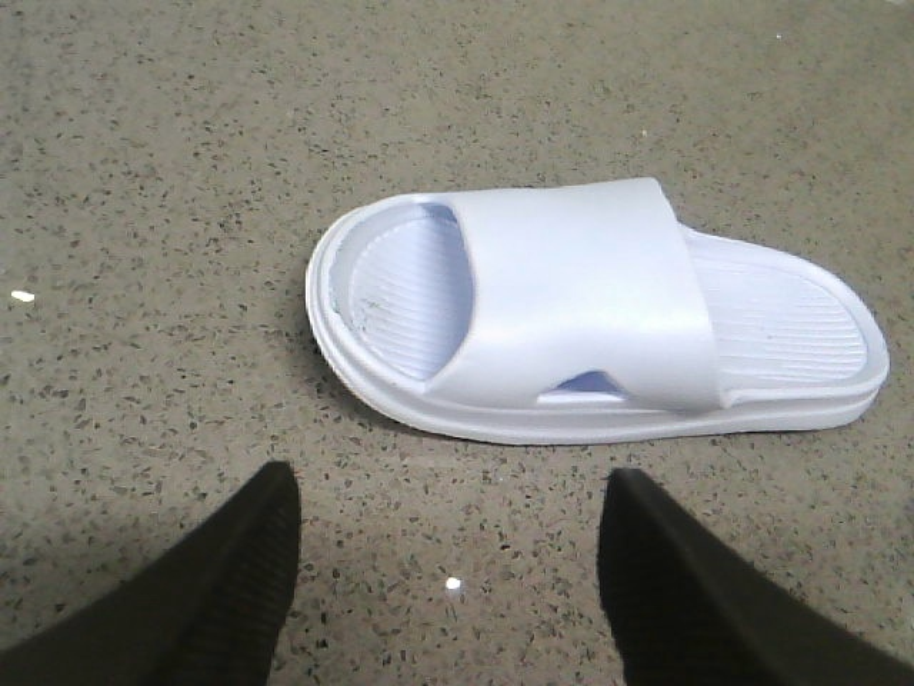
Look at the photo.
Along the approach direction, how far is the slipper at (516, 315) past the fingertips?
A: 6.3 centimeters
B: 3.9 centimeters
C: 10.4 centimeters
C
Quick one: lateral offset from the jaws to the slipper at (516, 315)?
2.0 centimeters right
